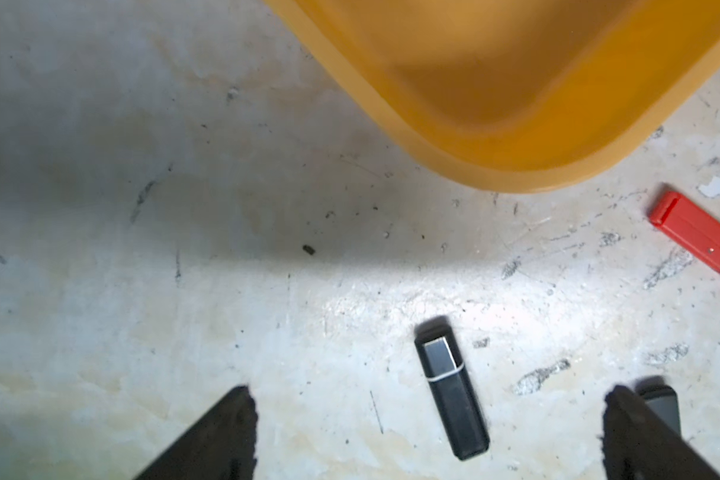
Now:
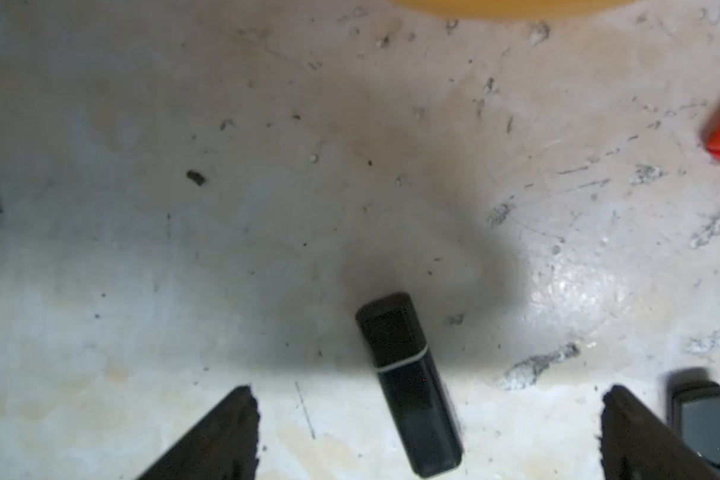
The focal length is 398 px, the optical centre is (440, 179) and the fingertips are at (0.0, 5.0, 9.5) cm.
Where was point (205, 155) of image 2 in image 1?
[315, 235]
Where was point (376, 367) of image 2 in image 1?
[427, 378]
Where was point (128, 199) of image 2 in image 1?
[263, 265]
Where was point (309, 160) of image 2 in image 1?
[383, 236]
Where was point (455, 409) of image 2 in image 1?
[483, 409]
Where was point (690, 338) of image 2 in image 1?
[649, 353]
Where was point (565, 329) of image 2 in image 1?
[559, 349]
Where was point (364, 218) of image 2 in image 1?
[419, 273]
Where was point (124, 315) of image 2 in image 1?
[255, 345]
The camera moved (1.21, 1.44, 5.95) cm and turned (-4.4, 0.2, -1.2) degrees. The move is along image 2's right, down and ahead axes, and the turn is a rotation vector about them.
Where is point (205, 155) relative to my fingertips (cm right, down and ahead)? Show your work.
Match in image 1: (315, 235)
Lens distortion: small
Without the rotation = (315, 235) rotated by (4.4, -0.2, 1.2) degrees = (314, 202)
Disparity in x = 314 - 205 = 109 px
Pixels from centre = 314 - 440 = -126 px
Depth = (focal length · move right - pixels from centre · move ahead) / disparity = (398 · 1.21 - (-126) · 5.95) / 109 = (481.58 - (-749.7)) / 109 = 1231.28 / 109 = 11.3 cm
Right of the camera = (x - centre x) · depth / focal length = (205 - 440) · 11.3 / 398 = -6.7 cm
Down from the camera = (y - centre y) · depth / focal length = (155 - 179) · 11.3 / 398 = -0.7 cm
Offset = (right, down, depth) - fingertips = (-6.7, -0.7, 11.3) - (0.0, 5.0, 9.5) = (-6.7, -5.7, 1.8) cm
Between the fingers? no
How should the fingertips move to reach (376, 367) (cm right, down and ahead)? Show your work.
Match in image 1: (427, 378)
Lens distortion: small
Without the rotation = (427, 378) rotated by (4.4, -0.2, 1.2) degrees = (422, 341)
Disparity in x = 422 - 376 = 46 px
Pixels from centre = 422 - 440 = -18 px
Depth = (focal length · move right - pixels from centre · move ahead) / disparity = (398 · 1.21 - (-18) · 5.95) / 46 = (481.58 - (-107.1)) / 46 = 588.68 / 46 = 12.8 cm
Right of the camera ≈ -2.0 cm
Down from the camera ≈ 5.6 cm
Offset = (right, down, depth) - fingertips = (-2.0, 5.6, 12.8) - (0.0, 5.0, 9.5) = (-2.0, 0.6, 3.3) cm
Between the fingers? no
